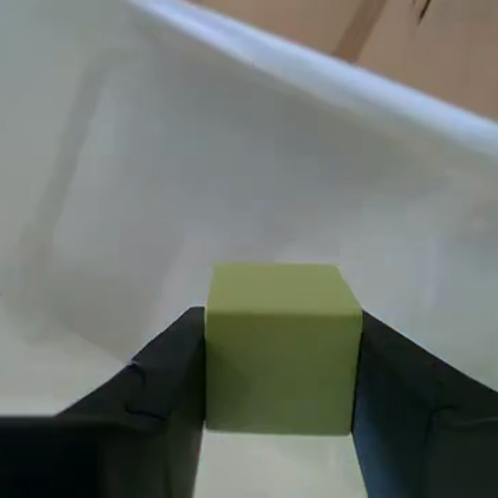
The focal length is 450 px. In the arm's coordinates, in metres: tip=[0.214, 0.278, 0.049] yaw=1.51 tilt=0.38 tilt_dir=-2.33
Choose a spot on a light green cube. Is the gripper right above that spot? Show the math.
Light green cube: at (281, 350)
Going straight down, the gripper lands at: (274, 331)
Error right in the image ≈ 0.006 m
Error up in the image ≈ 0.002 m
Image right, in the arm's axes = (cos(yaw), sin(yaw)) = (cos(1.51), sin(1.51)) = (0.061, 0.998)
Image up, in the arm's axes = (-sin(yaw), cos(yaw)) = (-0.998, 0.061)
Move = error right × image right + error up × image up = 0.006 × (0.061, 0.998) + 0.002 × (-0.998, 0.061) = (-0.002, 0.006) m
Goal = tip + move = (0.214, 0.278) + (-0.002, 0.006) = (0.212, 0.284) m
Length of the move = √((-0.002)² + 0.006²) = 0.006 m
Lined up (within 0.02 m)? 0.006 < 0.02, so yes
